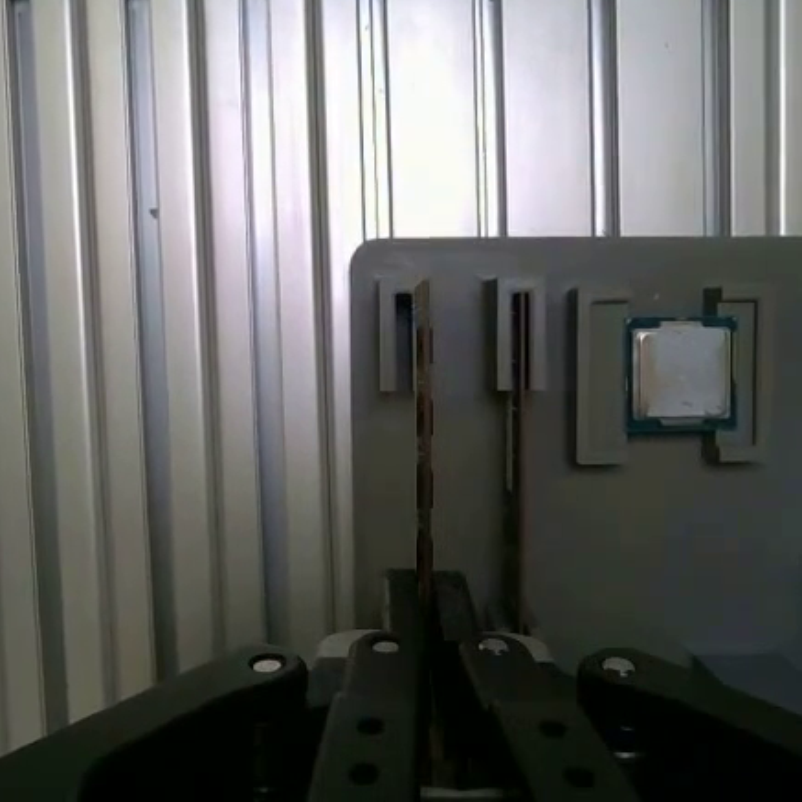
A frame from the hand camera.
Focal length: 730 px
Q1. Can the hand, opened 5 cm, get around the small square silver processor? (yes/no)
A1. yes

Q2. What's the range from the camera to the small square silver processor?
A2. 23.2 cm

